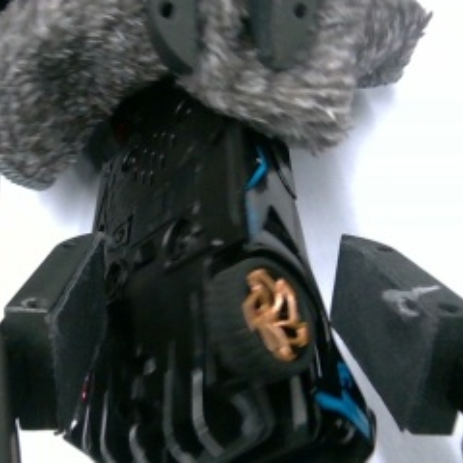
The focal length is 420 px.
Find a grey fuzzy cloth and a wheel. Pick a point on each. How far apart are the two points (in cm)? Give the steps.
Grey fuzzy cloth: pixel (60, 58), depth ≈ 12.2 cm
Wheel: pixel (259, 305), depth ≈ 7.6 cm
Offset in the image plane ≈ 8.0 cm
Depth offset = 12.2 − 7.6 = 4.6 cm
Straight-line distance = √(offset in the image plane² + depth offset²) = √(8.0² + 4.6²) = 9.2 cm
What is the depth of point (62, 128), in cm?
14.0
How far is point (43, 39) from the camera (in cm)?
11.7
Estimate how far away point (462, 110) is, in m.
0.176
